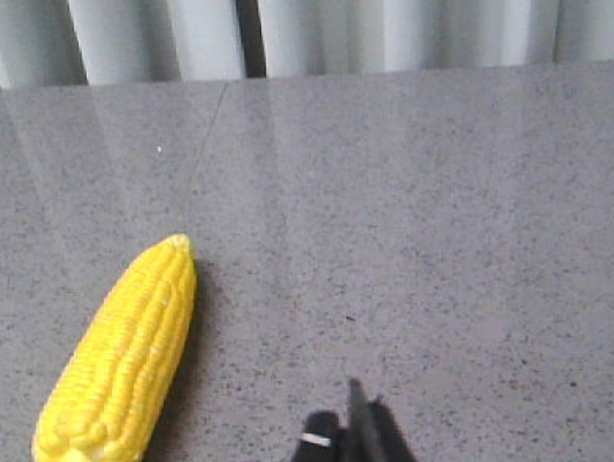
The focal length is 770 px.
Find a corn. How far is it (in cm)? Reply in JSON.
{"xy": [103, 407], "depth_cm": 33.4}
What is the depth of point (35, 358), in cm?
42.8
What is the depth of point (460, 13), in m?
0.716
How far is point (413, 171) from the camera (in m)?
0.578
